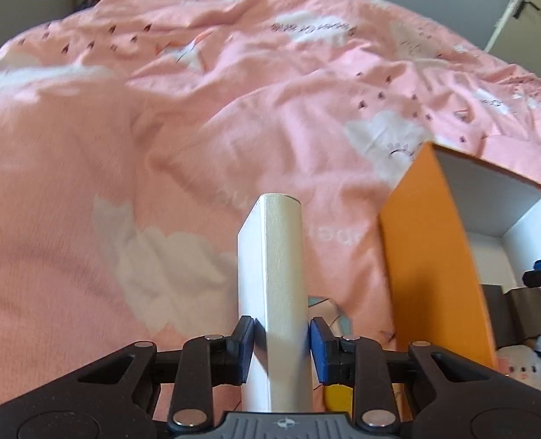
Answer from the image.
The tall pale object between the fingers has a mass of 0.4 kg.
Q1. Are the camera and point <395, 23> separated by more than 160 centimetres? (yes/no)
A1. No.

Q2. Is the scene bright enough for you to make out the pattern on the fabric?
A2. Yes, the light is good enough to see the printed pattern on the fabric.

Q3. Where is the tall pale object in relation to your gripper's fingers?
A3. It is between your two gripper fingers.

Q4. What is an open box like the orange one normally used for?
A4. It is normally used for storing and carrying things.

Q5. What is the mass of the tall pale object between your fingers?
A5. The tall pale object has a mass of 0.4 kg.

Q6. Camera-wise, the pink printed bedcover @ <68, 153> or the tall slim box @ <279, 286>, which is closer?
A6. The tall slim box.

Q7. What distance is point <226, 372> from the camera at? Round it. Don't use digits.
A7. Ten centimetres.

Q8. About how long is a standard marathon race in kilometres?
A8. A standard marathon is about 42.2 kilometres long.

